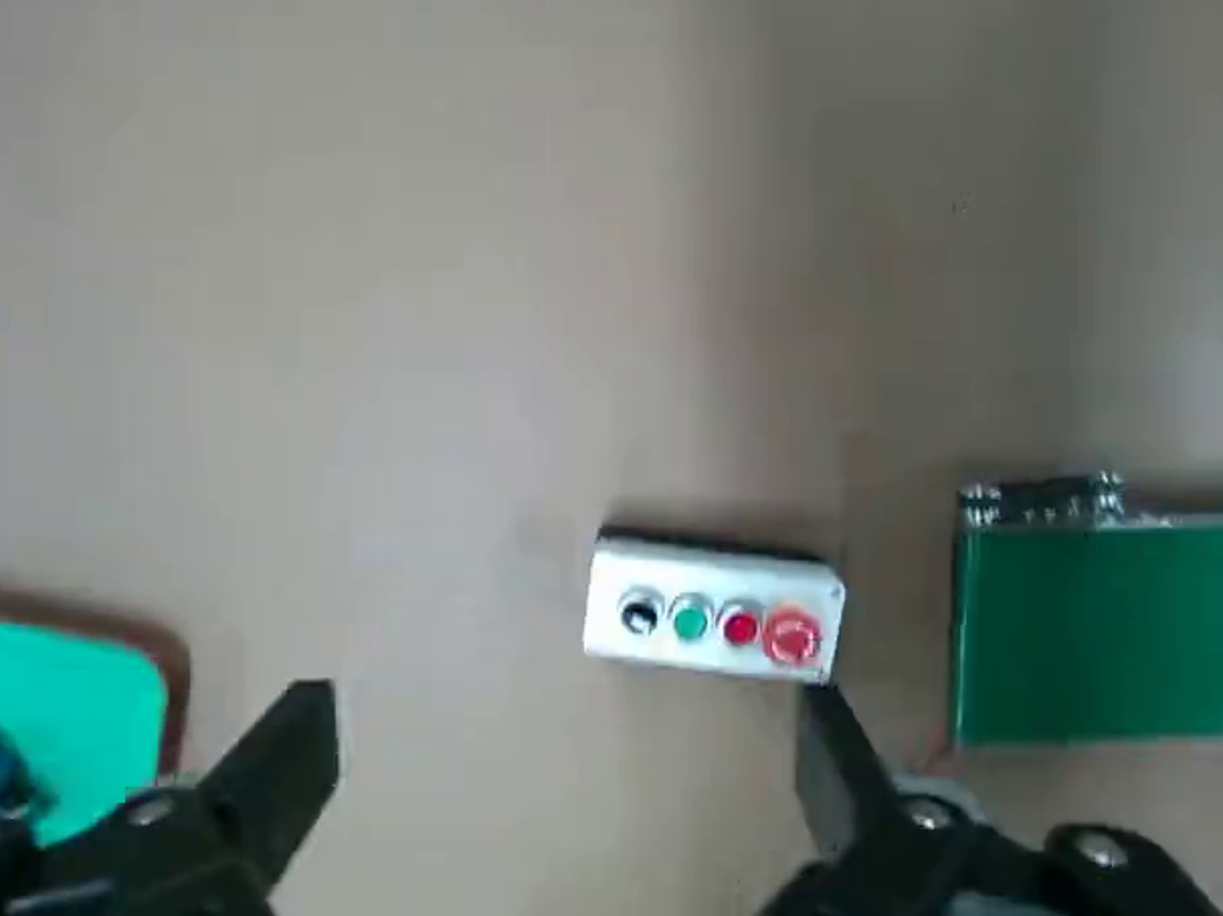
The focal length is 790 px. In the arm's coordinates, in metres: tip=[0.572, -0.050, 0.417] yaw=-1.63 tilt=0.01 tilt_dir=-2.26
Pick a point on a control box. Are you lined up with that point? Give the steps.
Control box: pixel (672, 603)
Spot straight below the gripper: (607, 434)
Gap right in the image ≈ 0.043 m
Gap up in the image ≈ -0.106 m
Image right, in the arm's axes = (cos(yaw), sin(yaw)) = (cos(-1.63), sin(-1.63)) = (-0.059, -0.998)
Image up, in the arm's axes = (-sin(yaw), cos(yaw)) = (0.998, -0.059)
Move = gap right · image right + gap up · image up = 0.043 · (-0.059, -0.998) + (-0.106) · (0.998, -0.059) = (-0.108, -0.037) m
New position = tip + move = (0.572, -0.050) + (-0.108, -0.037) = (0.464, -0.087) m
Distance to move = √((-0.108)² + (-0.037)²) = 0.114 m
Lined up (within 0.02 m)? 0.114 ≥ 0.02, so no
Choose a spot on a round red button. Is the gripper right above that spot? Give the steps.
Round red button: pixel (793, 631)
Spot straight below the gripper: (607, 434)
Gap right in the image ≈ 0.120 m
Gap up in the image ≈ -0.119 m
Image right, in the arm's axes = (cos(yaw), sin(yaw)) = (cos(-1.63), sin(-1.63)) = (-0.059, -0.998)
Image up, in the arm's axes = (-sin(yaw), cos(yaw)) = (0.998, -0.059)
Move = gap right · image right + gap up · image up = 0.120 · (-0.059, -0.998) + (-0.119) · (0.998, -0.059) = (-0.126, -0.113) m
New position = tip + move = (0.572, -0.050) + (-0.126, -0.113) = (0.446, -0.163) m
Distance to move = √((-0.126)² + (-0.113)²) = 0.169 m
Lined up (within 0.02 m)? 0.169 ≥ 0.02, so no
